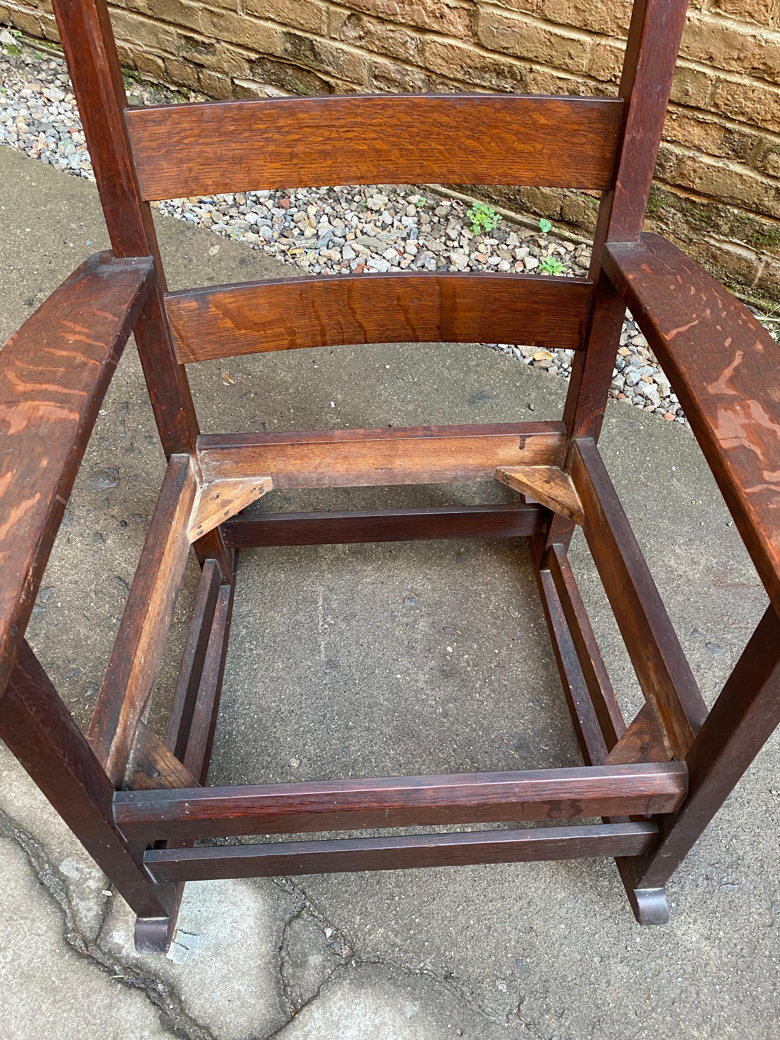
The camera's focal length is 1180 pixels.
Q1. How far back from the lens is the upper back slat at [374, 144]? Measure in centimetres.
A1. Roughly 113.8 centimetres from the viewpoint.

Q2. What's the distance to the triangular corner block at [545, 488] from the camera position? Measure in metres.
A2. 1.302 metres or so.

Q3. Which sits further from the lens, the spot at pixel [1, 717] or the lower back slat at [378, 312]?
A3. That would be the lower back slat at [378, 312].

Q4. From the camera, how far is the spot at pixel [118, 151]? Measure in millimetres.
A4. About 1073 millimetres from the camera.

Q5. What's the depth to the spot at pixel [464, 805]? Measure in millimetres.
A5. Somewhere near 1054 millimetres.

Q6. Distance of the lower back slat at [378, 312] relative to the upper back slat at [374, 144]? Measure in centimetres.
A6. 18.0 centimetres or so.

